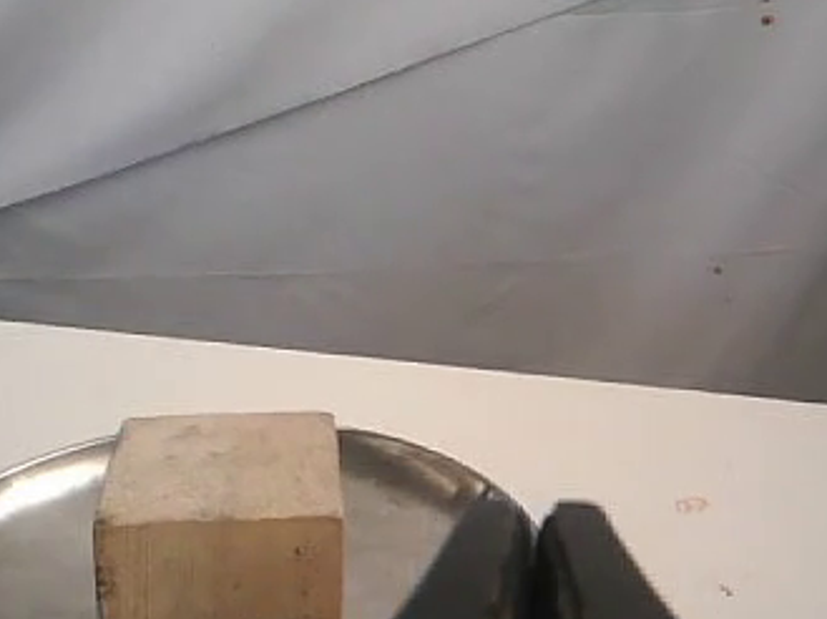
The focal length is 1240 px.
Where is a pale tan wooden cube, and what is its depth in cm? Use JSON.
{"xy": [219, 524], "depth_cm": 40.0}
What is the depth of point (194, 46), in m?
1.18
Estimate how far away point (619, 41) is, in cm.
117.2
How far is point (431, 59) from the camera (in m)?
1.18
